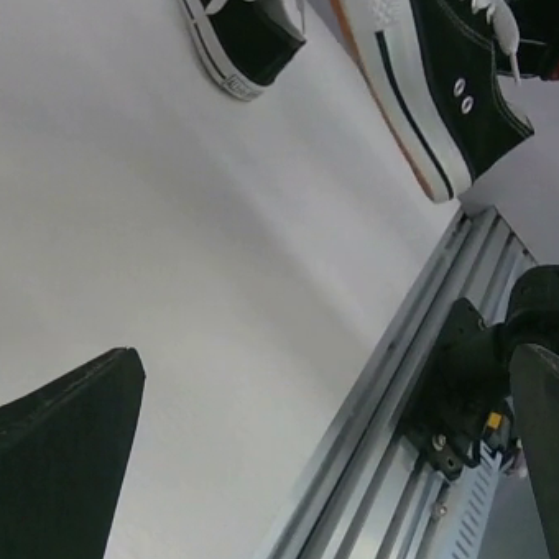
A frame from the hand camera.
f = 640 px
Relative to the gripper, the black canvas shoe @ [426, 17] is on the right.
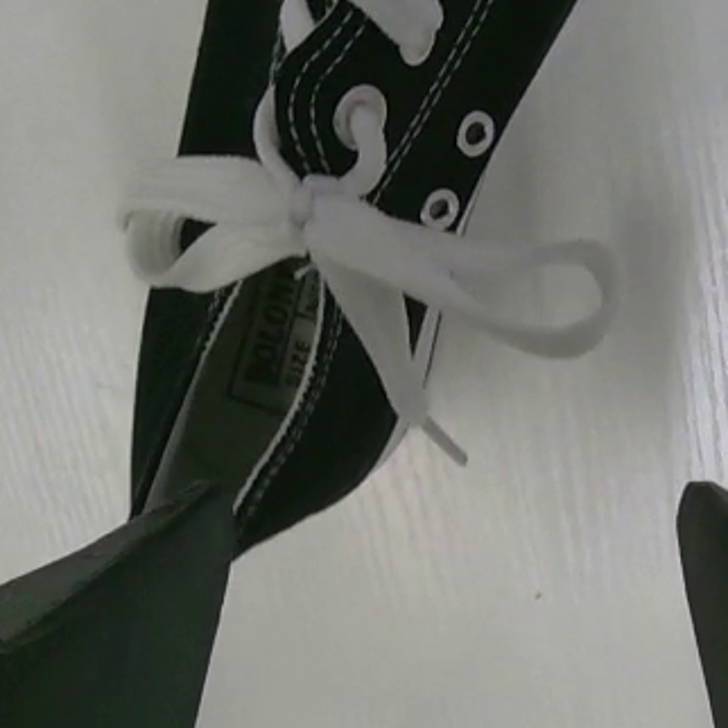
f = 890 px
Relative to the gripper, the black canvas shoe @ [333, 252] is on the left.
